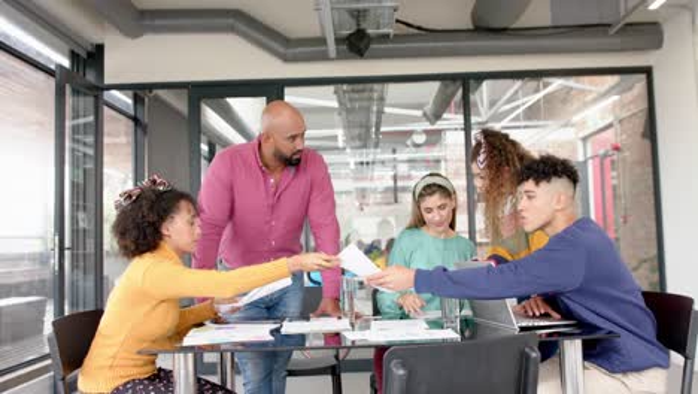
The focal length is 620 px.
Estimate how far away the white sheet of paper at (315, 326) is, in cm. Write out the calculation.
Edge pixels: (281, 326), (350, 324)
True size: about 21.1 cm
Size in the image = sqrt((350 - 281)^2 + (326 - 324)^2) = 69 px
Depth = focal length * true size / size in the image = 620 * 21.1 / 69 = 189.6 cm
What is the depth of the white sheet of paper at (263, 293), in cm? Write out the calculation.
Edge pixels: (235, 305), (292, 281)
True size: about 21.1 cm
Size in the image = sqrt((292 - 235)^2 + (305 - 281)^2) = 62 px
Depth = focal length * true size / size in the image = 620 * 21.1 / 62 = 211.0 cm
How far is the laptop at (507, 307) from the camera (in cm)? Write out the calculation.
Edge pixels: (459, 263), (556, 330)
True size: about 34.9 cm
Size in the image = sqrt((556 - 459)^2 + (330 - 263)^2) = 118 px
Depth = focal length * true size / size in the image = 620 * 34.9 / 118 = 183.4 cm
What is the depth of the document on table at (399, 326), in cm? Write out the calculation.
Edge pixels: (370, 326), (428, 325)
True size: about 17.7 cm
Size in the image = sqrt((428 - 370)^2 + (326 - 325)^2) = 58 px
Depth = focal length * true size / size in the image = 620 * 17.7 / 58 = 189.2 cm
